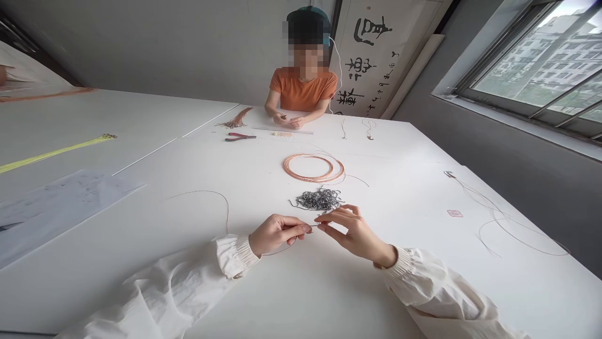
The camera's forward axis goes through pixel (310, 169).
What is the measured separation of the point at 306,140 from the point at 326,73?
534 millimetres

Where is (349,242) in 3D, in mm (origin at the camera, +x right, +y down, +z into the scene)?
(66, 164, 251)

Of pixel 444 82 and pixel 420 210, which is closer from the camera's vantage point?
pixel 420 210

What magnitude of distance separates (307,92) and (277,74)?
0.647 feet

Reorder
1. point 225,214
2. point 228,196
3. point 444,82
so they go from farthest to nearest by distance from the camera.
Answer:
point 444,82
point 228,196
point 225,214

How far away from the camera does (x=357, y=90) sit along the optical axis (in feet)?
5.17

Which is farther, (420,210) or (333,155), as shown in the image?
(333,155)

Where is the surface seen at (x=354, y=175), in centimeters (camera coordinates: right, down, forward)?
(15.2, 3.0, 51.7)

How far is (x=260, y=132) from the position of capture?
703 millimetres

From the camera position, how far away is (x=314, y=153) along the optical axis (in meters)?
0.60

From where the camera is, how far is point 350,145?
27.05 inches

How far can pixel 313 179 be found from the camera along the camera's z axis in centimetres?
47.8

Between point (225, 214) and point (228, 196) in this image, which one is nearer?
point (225, 214)

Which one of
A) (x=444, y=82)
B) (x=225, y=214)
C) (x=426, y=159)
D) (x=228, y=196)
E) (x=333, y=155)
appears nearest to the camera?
(x=225, y=214)

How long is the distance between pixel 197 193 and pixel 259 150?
28.5 centimetres

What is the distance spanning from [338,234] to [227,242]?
0.19 m

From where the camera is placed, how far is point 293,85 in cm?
85.0

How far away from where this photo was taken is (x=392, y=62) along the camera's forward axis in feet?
4.23

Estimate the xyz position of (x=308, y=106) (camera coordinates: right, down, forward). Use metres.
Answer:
(-0.015, -0.538, 0.953)

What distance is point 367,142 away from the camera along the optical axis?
74.5cm

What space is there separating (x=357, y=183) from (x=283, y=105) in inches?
34.45

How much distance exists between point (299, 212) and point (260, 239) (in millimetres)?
140

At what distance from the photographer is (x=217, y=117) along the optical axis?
2.647 feet
